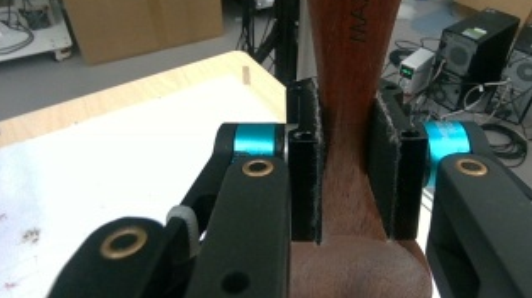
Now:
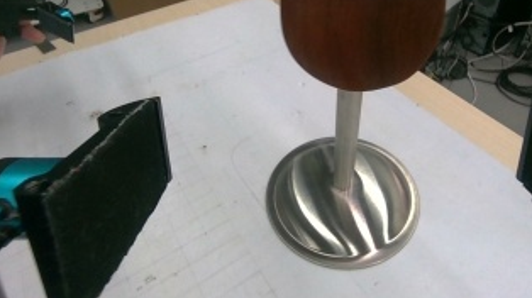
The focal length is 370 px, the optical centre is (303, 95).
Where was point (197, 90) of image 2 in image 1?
[151, 201]
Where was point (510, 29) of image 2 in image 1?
[481, 89]
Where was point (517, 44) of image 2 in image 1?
[487, 102]
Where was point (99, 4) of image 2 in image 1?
[67, 42]
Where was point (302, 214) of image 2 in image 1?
out of view
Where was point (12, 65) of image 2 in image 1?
out of view
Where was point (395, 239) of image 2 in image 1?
out of view
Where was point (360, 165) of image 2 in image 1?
out of view
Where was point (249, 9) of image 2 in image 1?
[217, 92]
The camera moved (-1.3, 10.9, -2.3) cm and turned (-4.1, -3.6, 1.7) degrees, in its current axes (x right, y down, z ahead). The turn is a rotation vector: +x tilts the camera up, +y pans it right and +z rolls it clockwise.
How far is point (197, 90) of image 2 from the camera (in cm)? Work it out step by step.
In image 1: (151, 201)
Lens distortion: small
Corrected for the turn = (151, 201) rotated by (4.1, 3.6, -1.7) degrees = (183, 175)
Disparity in y = 175 − 90 = 85 px
Pixels from centre = 175 − 95 = 80 px
Depth = (focal length × move down − pixels from centre × move ahead) ÷ disparity = (370 × 10.9 − 80 × (-2.3)) ÷ 85 = (4033 − (-184)) ÷ 85 = 4217 ÷ 85 = 49.6 cm
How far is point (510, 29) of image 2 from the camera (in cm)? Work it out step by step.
In image 1: (481, 89)
Lens distortion: small
Corrected for the turn = (481, 89) rotated by (4.1, 3.6, -1.7) degrees = (511, 56)
Disparity in y = 56 − 29 = 27 px
Pixels from centre = 56 − 95 = -39 px
Depth = (focal length × move down − pixels from centre × move ahead) ÷ disparity = (370 × 10.9 − (-39) × (-2.3)) ÷ 27 = (4033 − 89.7) ÷ 27 = 3943.3 ÷ 27 = 146.0 cm
